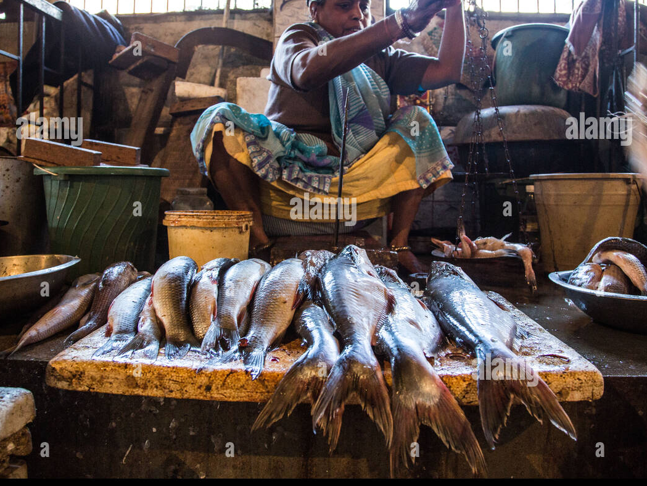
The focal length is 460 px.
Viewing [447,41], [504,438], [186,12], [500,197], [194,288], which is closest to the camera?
[504,438]

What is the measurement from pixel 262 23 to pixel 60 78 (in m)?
2.82

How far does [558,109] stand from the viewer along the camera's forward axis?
558 centimetres

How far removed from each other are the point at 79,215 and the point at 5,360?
1.53 meters

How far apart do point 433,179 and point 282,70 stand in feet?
4.79

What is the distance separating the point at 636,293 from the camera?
90.3 inches

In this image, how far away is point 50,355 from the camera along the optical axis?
5.98 ft

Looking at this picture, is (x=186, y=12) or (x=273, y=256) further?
(x=186, y=12)

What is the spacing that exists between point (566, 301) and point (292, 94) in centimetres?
264

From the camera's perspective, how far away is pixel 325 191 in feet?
11.8

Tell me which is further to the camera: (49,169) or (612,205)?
(612,205)

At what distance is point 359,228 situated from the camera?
430 cm

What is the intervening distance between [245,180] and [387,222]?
1.79 m

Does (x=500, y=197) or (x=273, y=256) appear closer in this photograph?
(x=273, y=256)

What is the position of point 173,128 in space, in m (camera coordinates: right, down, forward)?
(-1.92, -1.46, 5.81)

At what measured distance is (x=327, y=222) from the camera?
12.8 ft

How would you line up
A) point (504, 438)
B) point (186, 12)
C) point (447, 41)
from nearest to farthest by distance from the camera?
point (504, 438) → point (447, 41) → point (186, 12)

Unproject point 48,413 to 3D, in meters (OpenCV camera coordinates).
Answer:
(-1.09, 0.67, 1.81)

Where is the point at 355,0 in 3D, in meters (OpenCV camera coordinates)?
(0.26, -1.99, 3.72)

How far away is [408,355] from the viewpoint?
4.85 ft

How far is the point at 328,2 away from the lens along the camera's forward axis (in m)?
3.77

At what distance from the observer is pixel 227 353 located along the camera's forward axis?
1729mm

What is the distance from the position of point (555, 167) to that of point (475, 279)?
292 cm
